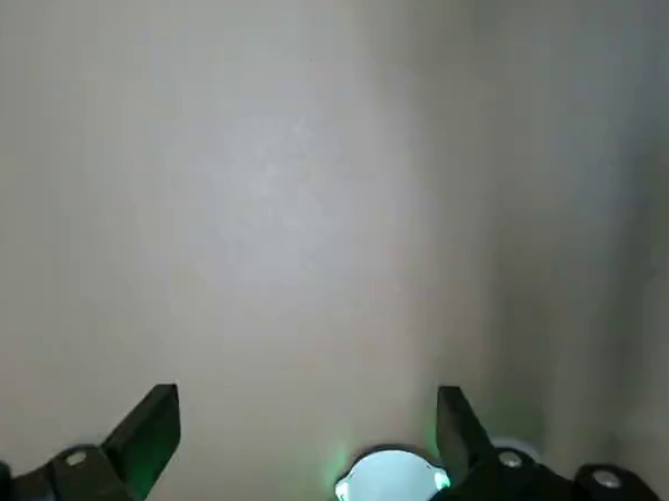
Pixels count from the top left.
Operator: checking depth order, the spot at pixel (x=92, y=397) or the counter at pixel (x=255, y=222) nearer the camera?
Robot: The counter at pixel (x=255, y=222).
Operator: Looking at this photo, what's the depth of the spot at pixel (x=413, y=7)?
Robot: Approx. 0.463 meters.
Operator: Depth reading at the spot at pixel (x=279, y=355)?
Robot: Approx. 0.639 meters.
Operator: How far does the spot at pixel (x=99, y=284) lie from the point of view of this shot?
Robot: Approx. 0.603 meters.
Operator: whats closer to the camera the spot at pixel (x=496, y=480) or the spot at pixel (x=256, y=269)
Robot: The spot at pixel (x=496, y=480).
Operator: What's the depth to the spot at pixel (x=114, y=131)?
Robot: Approx. 0.522 meters.
